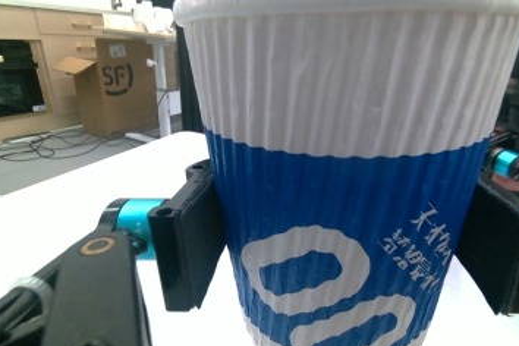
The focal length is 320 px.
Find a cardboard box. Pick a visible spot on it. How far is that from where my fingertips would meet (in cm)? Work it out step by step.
Where the fingertips would meet: pixel (332, 196), depth ≈ 11.4 cm
Cardboard box: pixel (113, 78), depth ≈ 213.5 cm
Ahead = object depth − fingertip depth = 213.5 − 11.4 = 202.1 cm
Right of the fingertips ≈ -130.4 cm
Down from the fingertips ≈ -66.4 cm
Straight-line distance = √(ahead² + right² + down²) = √(202.1² + (-130.4)² + (-66.4)²) = 249.5 cm
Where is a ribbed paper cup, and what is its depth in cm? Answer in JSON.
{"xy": [351, 88], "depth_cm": 5.1}
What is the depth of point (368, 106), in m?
0.05
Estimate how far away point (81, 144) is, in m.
2.12
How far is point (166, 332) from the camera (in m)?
0.20
